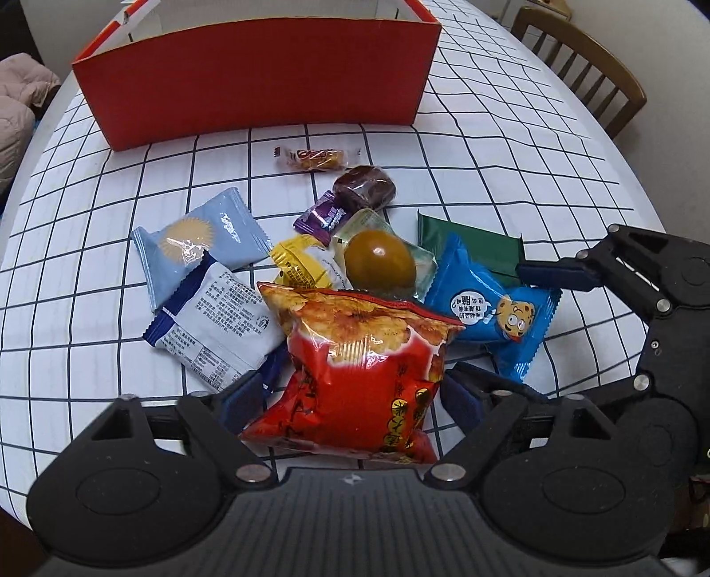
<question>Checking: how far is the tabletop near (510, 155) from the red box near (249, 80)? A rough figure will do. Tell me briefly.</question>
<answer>24 cm or so.</answer>
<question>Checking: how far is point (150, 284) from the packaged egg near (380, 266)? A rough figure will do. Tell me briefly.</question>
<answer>15 cm or so.</answer>
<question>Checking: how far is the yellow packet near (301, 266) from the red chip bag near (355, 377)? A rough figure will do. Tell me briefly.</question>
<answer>7 cm or so.</answer>
